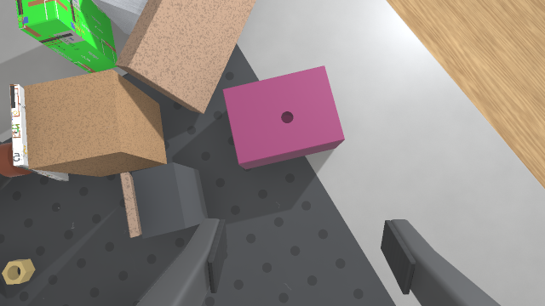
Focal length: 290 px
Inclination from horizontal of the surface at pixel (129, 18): 90°
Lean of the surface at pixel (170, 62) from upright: 30°
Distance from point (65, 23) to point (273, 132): 181 millimetres
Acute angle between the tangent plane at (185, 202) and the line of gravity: 1°
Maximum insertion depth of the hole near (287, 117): 11 millimetres
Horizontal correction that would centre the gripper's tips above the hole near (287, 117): 77 millimetres
